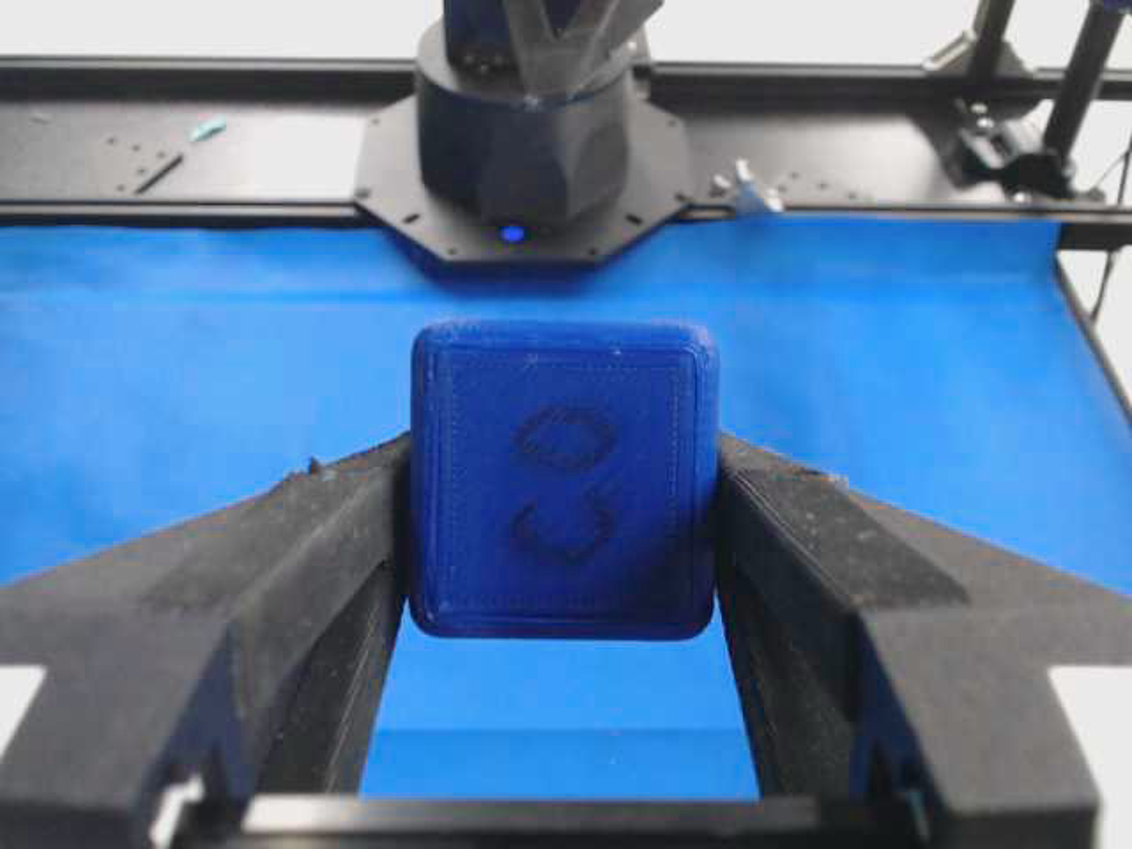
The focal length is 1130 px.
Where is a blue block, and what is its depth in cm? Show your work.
Pixel: (563, 437)
Endpoints: (413, 478), (714, 482)
Size in the image = √((714 − 413)² + (482 − 478)²) = 301 px
Real size ≈ 3.8 cm
Depth = focal length × real size / size in the image = 1130 × 3.8 / 301 = 14.3 cm
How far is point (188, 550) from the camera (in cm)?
10.9
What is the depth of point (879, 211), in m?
0.68
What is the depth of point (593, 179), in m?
0.65
